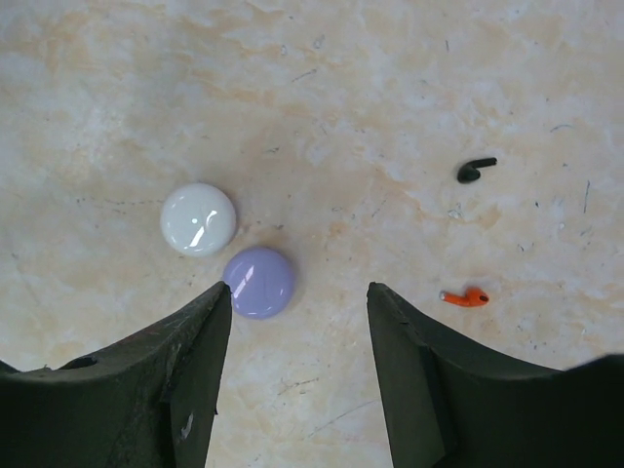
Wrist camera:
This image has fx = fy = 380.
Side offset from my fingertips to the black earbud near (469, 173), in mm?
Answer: 114 mm to the right
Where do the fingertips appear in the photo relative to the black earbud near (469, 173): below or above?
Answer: Below
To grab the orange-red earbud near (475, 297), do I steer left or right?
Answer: Right
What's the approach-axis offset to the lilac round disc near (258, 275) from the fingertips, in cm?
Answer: About 6.4 cm
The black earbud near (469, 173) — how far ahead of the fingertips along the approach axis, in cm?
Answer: About 12.5 cm
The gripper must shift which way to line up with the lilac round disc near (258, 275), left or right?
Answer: Left
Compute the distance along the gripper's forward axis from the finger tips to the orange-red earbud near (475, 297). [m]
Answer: About 0.061 m
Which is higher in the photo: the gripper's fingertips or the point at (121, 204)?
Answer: The point at (121, 204)
